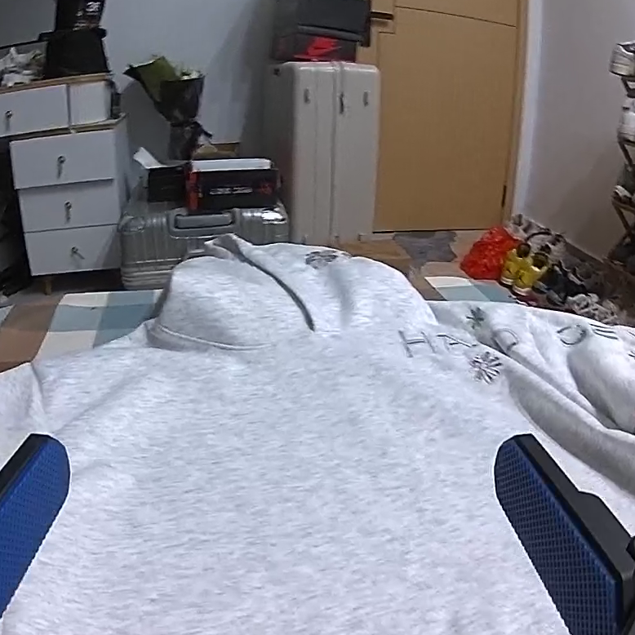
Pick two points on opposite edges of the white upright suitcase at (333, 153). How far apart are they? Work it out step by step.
True size: about 35.2 cm
Opposite edges: (270, 153), (379, 153)
Size in pixels = 379 - 270 = 109 px
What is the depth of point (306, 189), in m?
1.507
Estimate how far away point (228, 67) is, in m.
1.724
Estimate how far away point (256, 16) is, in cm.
166.9
